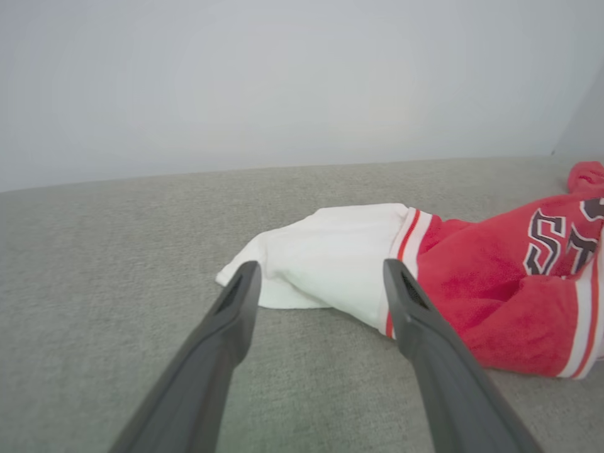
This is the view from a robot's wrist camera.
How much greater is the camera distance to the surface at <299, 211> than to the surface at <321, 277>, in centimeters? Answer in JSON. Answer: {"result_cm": 7.9}
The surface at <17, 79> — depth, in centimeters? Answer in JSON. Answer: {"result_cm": 33.9}
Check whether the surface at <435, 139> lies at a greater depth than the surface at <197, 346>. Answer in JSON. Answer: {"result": true}
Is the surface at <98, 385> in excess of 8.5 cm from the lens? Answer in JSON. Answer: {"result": true}
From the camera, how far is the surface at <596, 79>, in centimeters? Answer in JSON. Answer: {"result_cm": 49.4}
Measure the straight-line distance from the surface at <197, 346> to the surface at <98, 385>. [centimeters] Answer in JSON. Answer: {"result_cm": 13.2}
